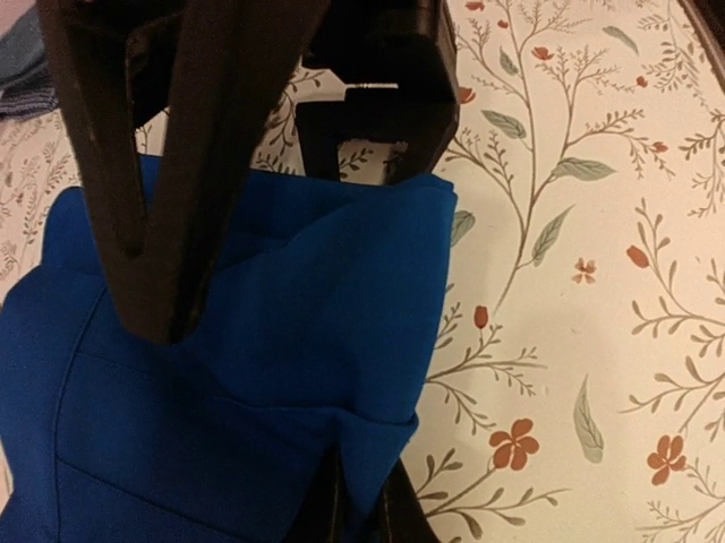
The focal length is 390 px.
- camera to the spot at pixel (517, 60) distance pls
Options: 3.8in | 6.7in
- 6.7in
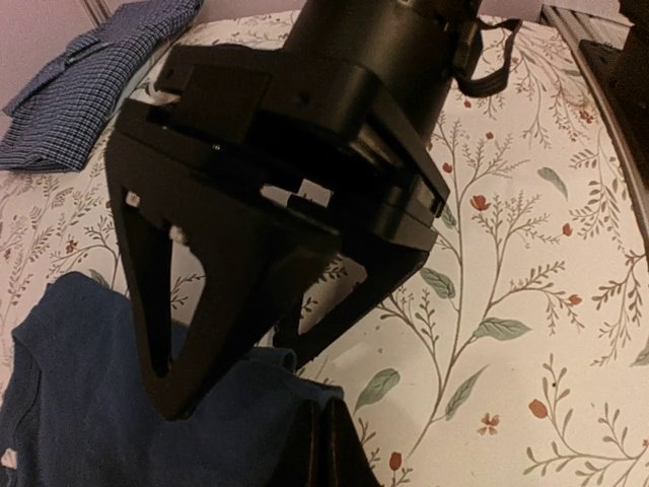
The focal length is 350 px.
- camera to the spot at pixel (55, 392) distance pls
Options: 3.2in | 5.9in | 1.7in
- 5.9in
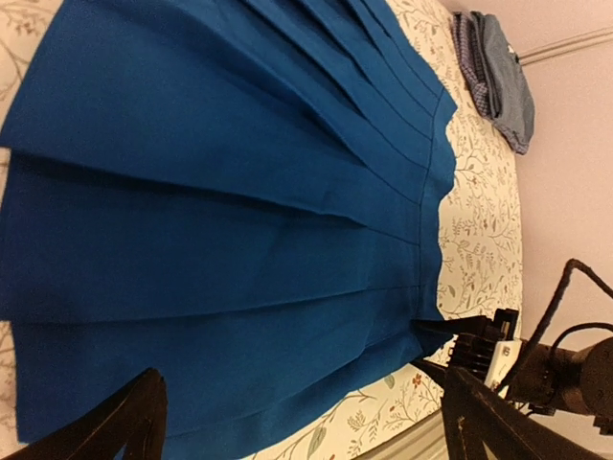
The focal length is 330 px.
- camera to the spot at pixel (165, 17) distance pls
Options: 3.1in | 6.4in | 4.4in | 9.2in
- 6.4in
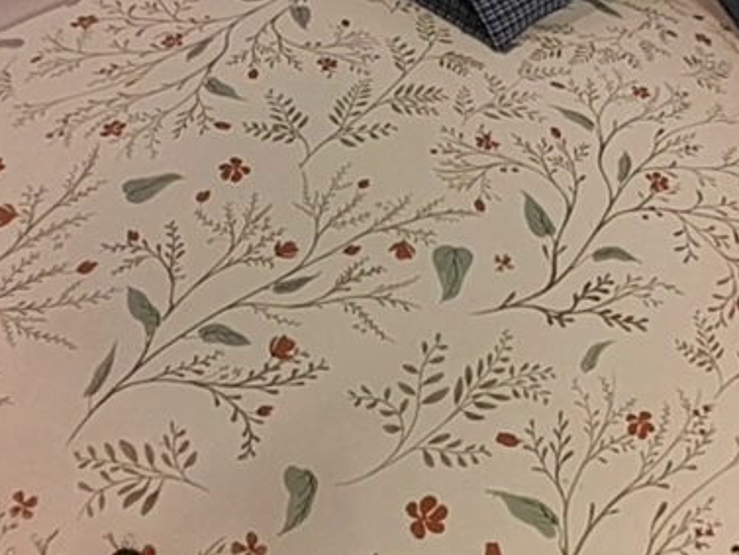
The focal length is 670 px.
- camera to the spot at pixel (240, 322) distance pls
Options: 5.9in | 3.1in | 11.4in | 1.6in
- 11.4in
